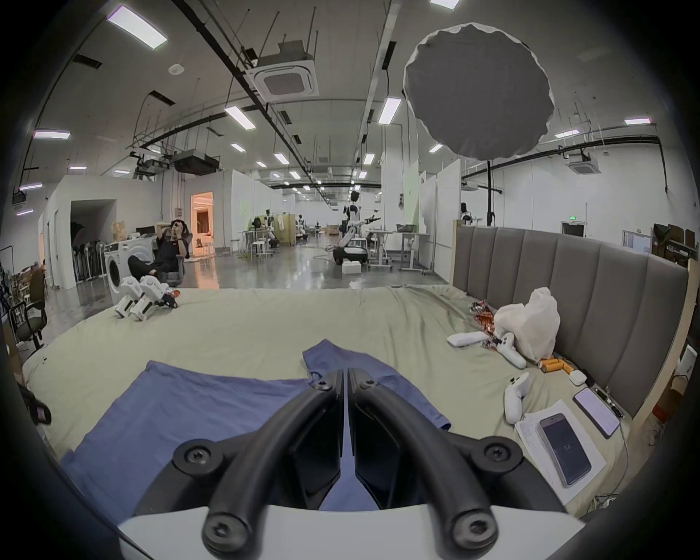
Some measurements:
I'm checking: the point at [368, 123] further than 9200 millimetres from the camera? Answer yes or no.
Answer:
no
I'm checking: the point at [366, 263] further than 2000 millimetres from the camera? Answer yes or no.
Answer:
yes
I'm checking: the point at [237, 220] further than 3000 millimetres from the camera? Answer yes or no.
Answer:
yes
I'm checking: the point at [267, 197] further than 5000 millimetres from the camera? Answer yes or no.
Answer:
yes
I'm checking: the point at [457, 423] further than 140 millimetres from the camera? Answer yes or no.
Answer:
yes
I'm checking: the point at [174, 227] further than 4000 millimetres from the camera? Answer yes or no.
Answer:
no
